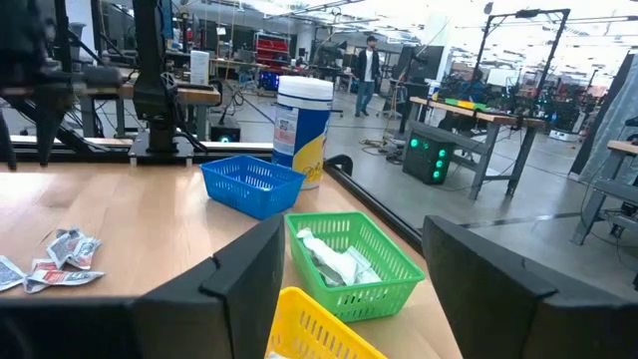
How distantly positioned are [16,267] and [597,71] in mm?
5262

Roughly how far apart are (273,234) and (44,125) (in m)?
0.376

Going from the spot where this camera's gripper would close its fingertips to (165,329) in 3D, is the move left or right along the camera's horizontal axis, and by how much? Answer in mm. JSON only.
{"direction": "left", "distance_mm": 31}

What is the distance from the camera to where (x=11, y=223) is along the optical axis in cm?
42.2

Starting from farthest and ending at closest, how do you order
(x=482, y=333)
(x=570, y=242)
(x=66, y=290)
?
1. (x=570, y=242)
2. (x=66, y=290)
3. (x=482, y=333)

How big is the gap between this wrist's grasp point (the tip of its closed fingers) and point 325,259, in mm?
295

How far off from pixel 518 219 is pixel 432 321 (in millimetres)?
2624

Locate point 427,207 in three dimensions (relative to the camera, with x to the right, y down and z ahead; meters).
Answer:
(0.837, 0.214, 2.534)

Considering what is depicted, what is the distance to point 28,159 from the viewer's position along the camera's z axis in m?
0.605

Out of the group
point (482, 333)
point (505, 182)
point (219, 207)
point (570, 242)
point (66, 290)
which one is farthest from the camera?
point (505, 182)

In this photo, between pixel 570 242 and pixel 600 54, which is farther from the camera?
pixel 600 54

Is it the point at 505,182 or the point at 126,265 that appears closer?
the point at 126,265

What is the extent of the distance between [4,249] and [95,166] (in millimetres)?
284

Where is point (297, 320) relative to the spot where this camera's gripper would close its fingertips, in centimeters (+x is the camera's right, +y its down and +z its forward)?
(-3.0, 10.1, 16.7)

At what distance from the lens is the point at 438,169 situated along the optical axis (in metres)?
3.018

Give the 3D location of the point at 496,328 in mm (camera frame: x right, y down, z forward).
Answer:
(37, 31, 67)

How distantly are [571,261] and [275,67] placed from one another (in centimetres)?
351.4

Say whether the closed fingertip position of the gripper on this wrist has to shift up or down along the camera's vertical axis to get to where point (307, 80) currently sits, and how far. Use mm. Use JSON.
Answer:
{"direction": "up", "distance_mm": 208}

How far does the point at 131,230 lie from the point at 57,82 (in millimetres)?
207

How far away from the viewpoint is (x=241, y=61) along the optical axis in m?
3.707

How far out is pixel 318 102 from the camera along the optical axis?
2.013ft

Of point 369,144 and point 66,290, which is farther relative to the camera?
point 369,144

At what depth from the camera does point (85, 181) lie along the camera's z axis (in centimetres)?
55.9

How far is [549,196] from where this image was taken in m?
3.181

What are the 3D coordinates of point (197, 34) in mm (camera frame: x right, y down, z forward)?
(-1273, -1522, 3353)

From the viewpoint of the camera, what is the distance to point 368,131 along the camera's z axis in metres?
4.270

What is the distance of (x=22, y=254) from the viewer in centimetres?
37.0
